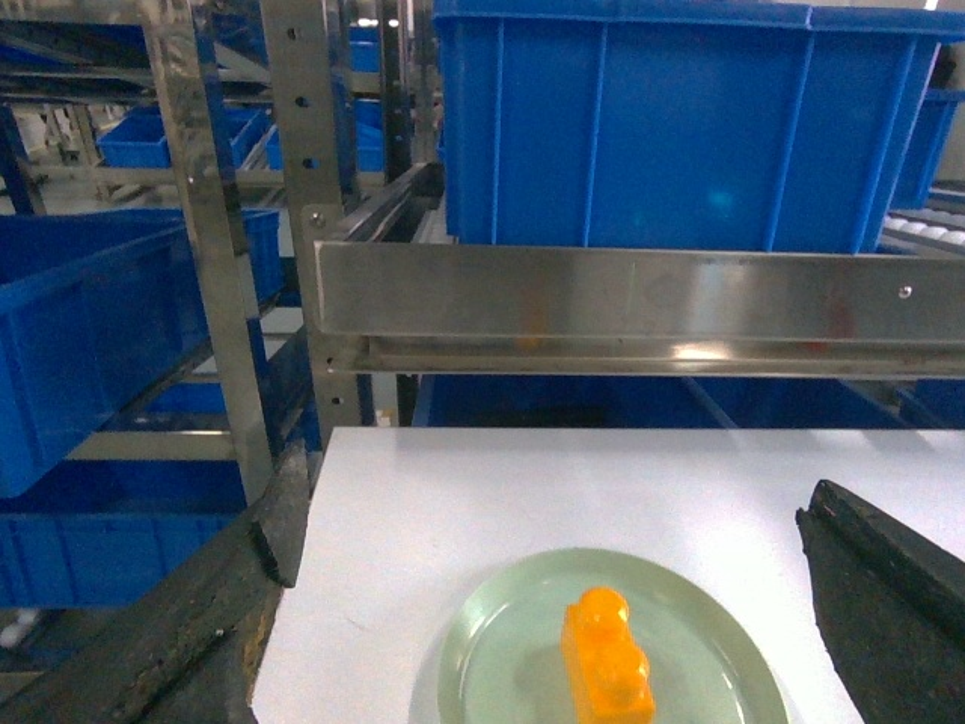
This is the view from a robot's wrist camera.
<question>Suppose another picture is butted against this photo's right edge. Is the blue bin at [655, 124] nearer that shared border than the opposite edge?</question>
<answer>yes</answer>
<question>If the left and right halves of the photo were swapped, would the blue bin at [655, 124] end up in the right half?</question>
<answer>no</answer>
